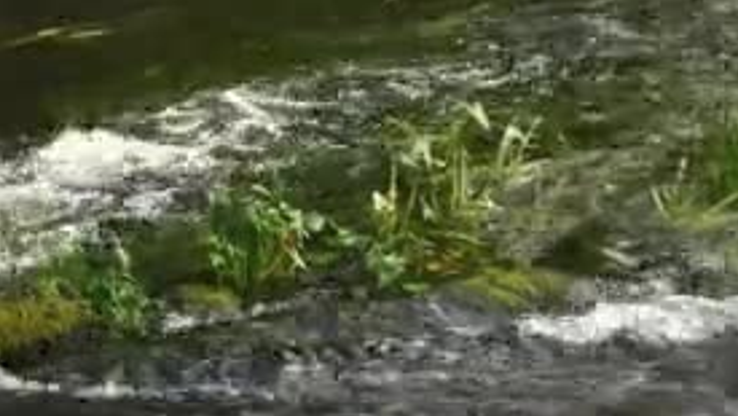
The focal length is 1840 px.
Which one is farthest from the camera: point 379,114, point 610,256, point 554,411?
point 379,114

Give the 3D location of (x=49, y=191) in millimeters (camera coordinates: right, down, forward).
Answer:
(-1615, -81, 9339)

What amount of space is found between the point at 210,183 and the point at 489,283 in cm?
197

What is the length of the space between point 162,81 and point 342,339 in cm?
414

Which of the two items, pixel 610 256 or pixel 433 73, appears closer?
pixel 610 256

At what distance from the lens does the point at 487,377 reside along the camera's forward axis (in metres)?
7.14

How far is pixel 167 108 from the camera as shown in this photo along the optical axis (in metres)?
10.7

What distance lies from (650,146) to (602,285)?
71.5 inches

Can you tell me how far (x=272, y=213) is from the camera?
318 inches

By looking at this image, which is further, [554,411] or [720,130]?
[720,130]

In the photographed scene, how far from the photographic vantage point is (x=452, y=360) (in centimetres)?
731

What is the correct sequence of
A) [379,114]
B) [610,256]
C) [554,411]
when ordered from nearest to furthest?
[554,411], [610,256], [379,114]

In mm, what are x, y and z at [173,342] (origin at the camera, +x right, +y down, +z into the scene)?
(-798, 547, 7518)

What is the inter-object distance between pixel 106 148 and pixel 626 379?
3831mm

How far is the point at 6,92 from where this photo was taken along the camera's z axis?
11.2 meters

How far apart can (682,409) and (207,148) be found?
3846 millimetres

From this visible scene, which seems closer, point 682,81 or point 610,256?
point 610,256

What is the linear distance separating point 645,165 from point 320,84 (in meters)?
2.45

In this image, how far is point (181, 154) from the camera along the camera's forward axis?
9.83 metres

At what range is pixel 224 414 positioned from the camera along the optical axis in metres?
6.92

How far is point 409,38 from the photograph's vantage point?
11.9 m

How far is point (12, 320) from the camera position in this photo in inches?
296

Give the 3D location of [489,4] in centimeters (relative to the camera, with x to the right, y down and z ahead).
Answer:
(83, -140, 1268)
